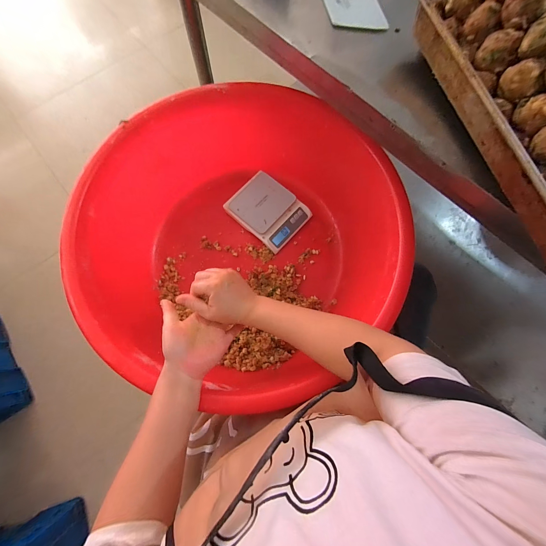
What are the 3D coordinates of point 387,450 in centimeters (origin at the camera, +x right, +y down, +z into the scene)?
(9.6, 14.8, 21.0)

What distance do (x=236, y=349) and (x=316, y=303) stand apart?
0.724 feet

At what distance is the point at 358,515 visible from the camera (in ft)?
0.568

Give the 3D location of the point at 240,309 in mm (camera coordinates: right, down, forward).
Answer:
(-52, 57, 398)

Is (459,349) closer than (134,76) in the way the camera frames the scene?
Yes

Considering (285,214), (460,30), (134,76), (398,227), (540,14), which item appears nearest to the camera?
(540,14)

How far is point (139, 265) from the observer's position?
58.5cm

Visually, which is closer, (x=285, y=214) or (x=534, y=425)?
(x=285, y=214)

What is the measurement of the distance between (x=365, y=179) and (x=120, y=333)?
558mm

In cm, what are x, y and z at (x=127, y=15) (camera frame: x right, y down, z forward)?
(-87.4, -154.3, 150.5)

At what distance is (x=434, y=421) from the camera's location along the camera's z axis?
214mm

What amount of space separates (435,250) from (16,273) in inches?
77.15

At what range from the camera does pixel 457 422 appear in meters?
0.204

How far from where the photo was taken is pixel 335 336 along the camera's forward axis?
13.59 inches

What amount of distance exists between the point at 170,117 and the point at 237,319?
0.456m

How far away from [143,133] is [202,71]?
37.8 cm

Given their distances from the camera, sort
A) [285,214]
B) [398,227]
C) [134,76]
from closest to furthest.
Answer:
[398,227] → [285,214] → [134,76]

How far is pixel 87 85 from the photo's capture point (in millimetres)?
1257

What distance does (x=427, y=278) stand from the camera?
1.799 feet

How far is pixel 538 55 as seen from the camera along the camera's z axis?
0.279m

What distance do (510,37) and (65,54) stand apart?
2.228 meters

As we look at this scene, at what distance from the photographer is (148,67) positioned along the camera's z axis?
52.13 inches
